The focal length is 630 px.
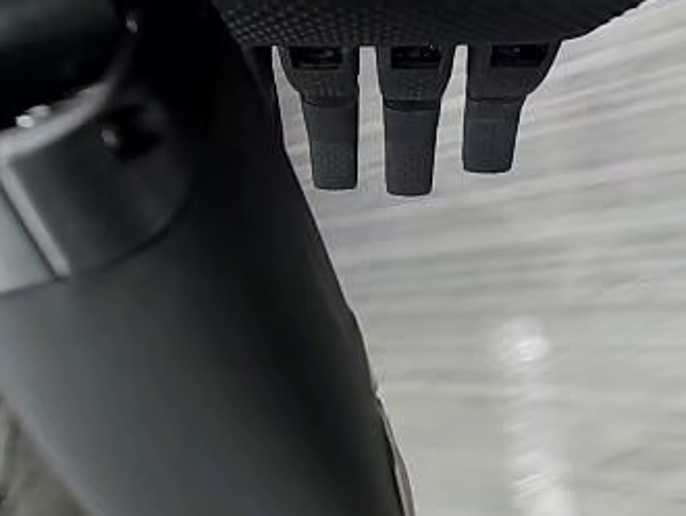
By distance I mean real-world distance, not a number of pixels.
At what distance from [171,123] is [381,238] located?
715mm

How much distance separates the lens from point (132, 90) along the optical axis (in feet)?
0.15

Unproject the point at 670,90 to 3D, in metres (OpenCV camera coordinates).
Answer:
(0.287, -0.146, 0.523)

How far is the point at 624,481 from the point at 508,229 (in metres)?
0.27

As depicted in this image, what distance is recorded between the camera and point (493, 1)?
6.8 cm

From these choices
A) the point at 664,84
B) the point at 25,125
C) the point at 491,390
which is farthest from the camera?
the point at 491,390

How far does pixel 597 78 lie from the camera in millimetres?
561

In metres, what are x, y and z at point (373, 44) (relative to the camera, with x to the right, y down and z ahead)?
(0.005, -0.032, 0.092)

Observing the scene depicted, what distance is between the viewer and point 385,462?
7.4cm

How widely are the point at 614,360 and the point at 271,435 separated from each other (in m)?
0.60

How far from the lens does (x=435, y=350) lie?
28.60 inches

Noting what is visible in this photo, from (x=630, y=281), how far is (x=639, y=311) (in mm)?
28

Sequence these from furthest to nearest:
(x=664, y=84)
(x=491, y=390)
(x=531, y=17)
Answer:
1. (x=491, y=390)
2. (x=664, y=84)
3. (x=531, y=17)

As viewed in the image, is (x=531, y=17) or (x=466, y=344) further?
(x=466, y=344)

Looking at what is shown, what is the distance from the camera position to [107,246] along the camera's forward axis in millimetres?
48

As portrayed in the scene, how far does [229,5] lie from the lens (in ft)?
0.22

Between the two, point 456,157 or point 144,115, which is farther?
point 456,157

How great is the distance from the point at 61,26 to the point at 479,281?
0.65 metres

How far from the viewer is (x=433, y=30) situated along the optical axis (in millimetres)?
79

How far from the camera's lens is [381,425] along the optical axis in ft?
0.24

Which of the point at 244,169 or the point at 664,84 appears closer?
the point at 244,169

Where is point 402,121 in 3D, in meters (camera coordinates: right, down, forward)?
(0.015, -0.033, 0.150)

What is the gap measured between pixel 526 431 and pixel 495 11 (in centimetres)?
64.9
